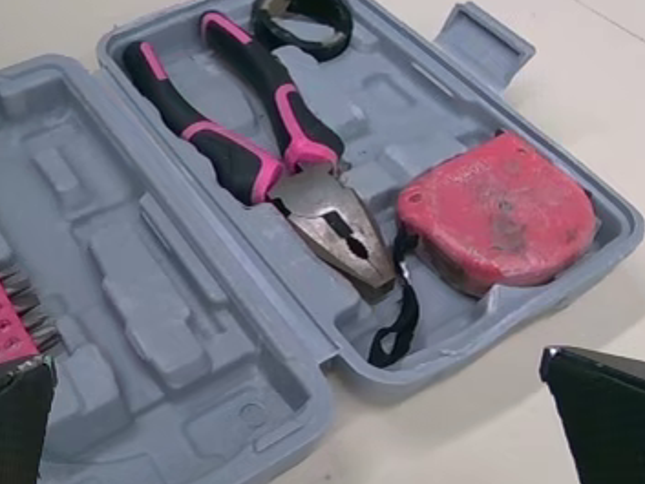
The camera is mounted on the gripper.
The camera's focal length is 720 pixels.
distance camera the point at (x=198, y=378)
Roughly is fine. 21 cm.
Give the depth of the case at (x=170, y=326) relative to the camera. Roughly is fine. 22 cm.
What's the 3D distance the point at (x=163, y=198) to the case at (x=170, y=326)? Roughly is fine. 5 cm.
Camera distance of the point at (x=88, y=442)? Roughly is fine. 20 cm.
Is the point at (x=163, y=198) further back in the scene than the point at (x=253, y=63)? No.
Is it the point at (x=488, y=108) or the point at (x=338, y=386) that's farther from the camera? The point at (x=488, y=108).
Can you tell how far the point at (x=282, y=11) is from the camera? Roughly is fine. 34 cm.
